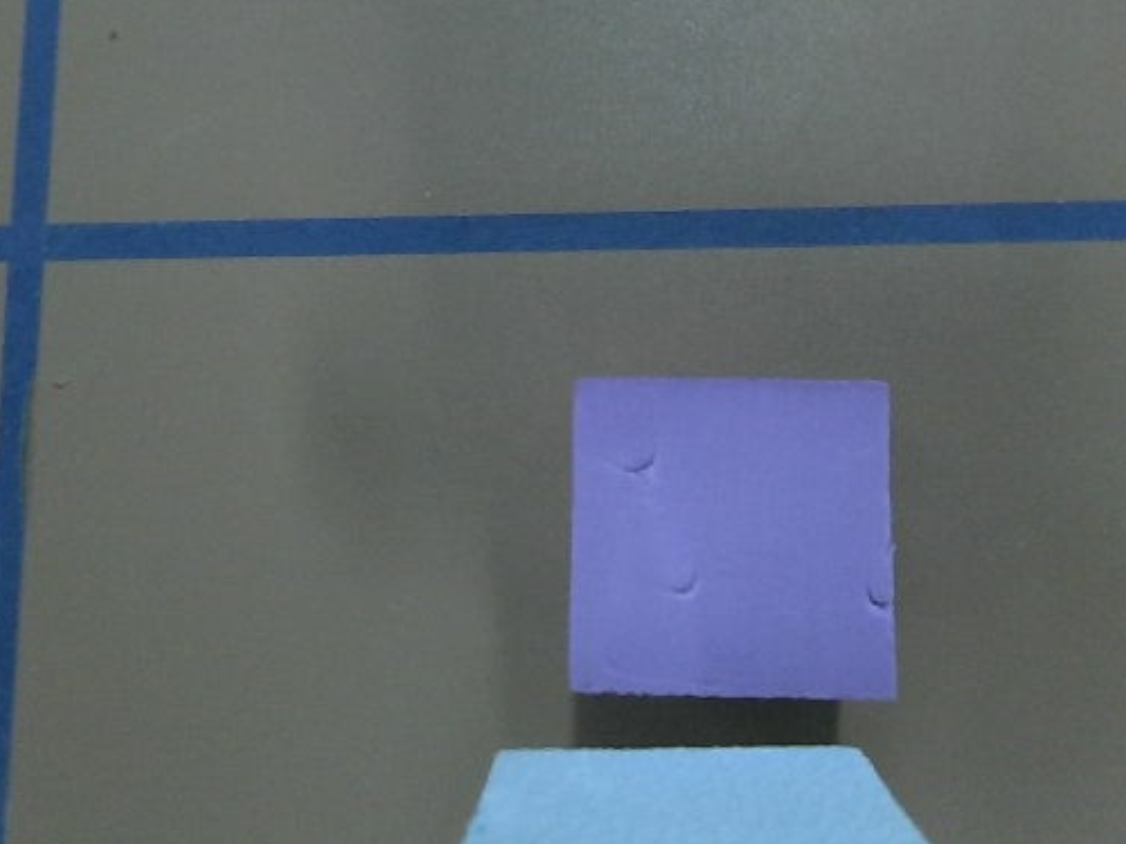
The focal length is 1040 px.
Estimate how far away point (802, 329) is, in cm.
26.2
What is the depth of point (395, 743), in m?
0.259
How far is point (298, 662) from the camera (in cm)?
26.2
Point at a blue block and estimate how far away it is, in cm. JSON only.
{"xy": [701, 836], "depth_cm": 13.4}
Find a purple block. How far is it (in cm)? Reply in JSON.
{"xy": [733, 536], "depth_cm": 19.8}
